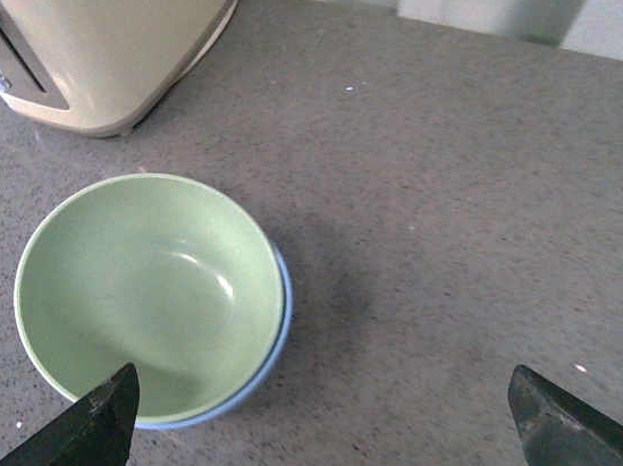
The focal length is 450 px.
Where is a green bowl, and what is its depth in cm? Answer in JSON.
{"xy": [150, 272], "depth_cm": 28.9}
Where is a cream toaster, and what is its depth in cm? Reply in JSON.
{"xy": [80, 65], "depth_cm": 32.6}
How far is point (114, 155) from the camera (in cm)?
39.2
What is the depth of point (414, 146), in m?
0.357
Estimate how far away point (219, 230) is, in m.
0.272
